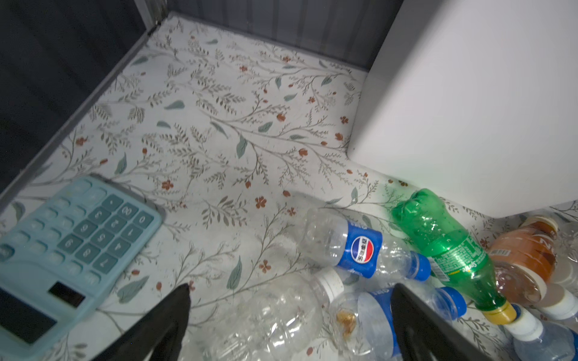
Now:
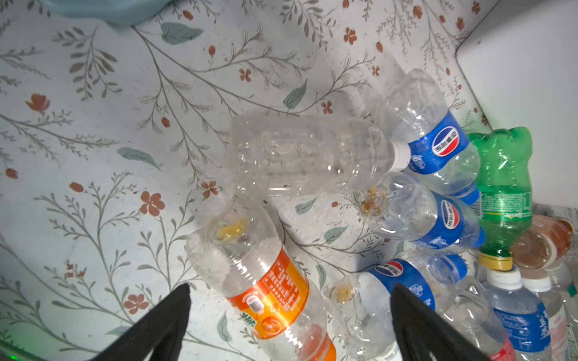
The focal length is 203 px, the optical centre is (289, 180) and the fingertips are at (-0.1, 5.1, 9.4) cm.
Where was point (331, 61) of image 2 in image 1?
[253, 229]
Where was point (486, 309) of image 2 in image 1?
out of view
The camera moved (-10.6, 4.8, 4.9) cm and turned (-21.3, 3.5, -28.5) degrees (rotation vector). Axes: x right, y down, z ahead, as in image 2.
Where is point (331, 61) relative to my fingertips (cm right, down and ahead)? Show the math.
Match in image 1: (253, 229)
Lens distortion: small
Without the rotation = (253, 229) rotated by (21.3, -3.5, 28.5) degrees = (240, 129)
Disparity in x = 240 - 331 = -91 px
Pixels from centre = 240 - 289 = -49 px
Depth = (focal length · move right - pixels from centre · move ahead) / disparity = (203 · (-10.6) - (-49) · 4.9) / (-91) = (-2151.8 - (-240.1)) / (-91) = -1911.7 / (-91) = 21.0 cm
Right of the camera ≈ 4.3 cm
Down from the camera ≈ -11.5 cm
From the fingertips = (right, down, depth) - fingertips = (4.3, -11.5, 21.0) - (-0.1, 5.1, 9.4) = (4.4, -16.6, 11.6) cm
If I closed now, would that point be between the fingertips? no
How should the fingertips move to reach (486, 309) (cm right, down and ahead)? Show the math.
Match in image 1: out of view, so can't triangulate
Depth by eye ≈ 21.3 cm
Right of the camera ≈ 20.7 cm
Down from the camera ≈ 12.7 cm
From the fingertips = (right, down, depth) - fingertips = (20.7, 12.7, 21.3) - (-0.1, 5.1, 9.4) = (20.8, 7.6, 11.9) cm
If I closed now, would that point be between the fingertips? no
